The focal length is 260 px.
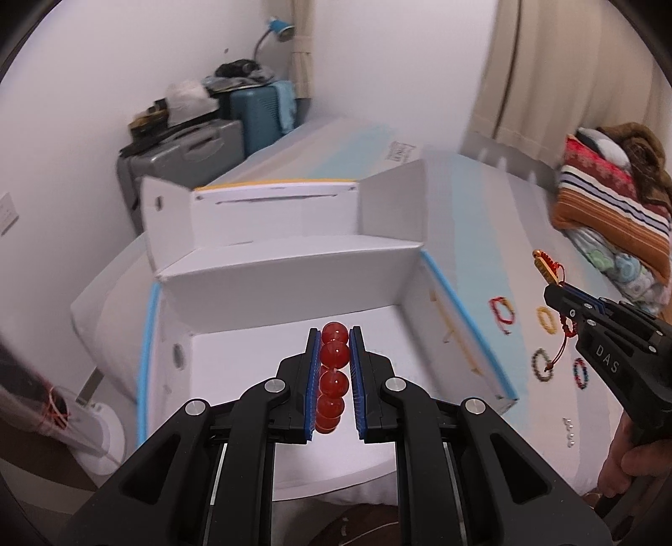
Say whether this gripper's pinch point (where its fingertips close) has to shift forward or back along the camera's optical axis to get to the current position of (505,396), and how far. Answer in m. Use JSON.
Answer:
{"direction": "forward", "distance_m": 0.065}

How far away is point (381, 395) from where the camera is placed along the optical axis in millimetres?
72

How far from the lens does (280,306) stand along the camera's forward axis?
33.3 centimetres

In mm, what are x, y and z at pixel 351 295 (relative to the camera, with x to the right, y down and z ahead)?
(24, 27, 358)

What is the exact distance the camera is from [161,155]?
542 millimetres

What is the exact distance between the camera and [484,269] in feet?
1.674

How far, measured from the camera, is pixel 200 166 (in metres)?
0.703

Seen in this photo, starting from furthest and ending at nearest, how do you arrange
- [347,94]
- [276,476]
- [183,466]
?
[347,94] > [276,476] > [183,466]

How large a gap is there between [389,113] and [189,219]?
1103 mm

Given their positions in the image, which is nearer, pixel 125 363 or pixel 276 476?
pixel 276 476

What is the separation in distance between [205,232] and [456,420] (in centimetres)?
49.6

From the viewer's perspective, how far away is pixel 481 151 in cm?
104.1

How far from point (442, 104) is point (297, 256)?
3.867 feet

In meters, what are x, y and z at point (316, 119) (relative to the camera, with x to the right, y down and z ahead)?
(-0.091, -0.807, 1.154)

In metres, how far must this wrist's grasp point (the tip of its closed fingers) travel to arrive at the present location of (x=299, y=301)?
0.212

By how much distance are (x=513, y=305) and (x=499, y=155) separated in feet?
3.325

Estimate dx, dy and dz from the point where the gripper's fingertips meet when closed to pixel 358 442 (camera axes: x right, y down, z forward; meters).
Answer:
(0.028, 0.158, 0.124)

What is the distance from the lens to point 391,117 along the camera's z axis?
1.084 metres

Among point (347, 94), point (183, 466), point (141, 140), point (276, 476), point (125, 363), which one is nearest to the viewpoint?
point (183, 466)

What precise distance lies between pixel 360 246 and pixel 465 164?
101.0 cm

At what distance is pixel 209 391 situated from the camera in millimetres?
275

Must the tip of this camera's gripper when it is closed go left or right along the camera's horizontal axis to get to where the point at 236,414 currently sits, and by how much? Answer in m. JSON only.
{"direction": "left", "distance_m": 0.026}

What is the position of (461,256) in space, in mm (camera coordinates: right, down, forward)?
(286, -44, 532)

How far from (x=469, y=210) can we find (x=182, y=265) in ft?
2.544

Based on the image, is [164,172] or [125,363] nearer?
[125,363]

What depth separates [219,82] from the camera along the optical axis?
2.343 feet

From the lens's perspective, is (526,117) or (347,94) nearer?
(526,117)
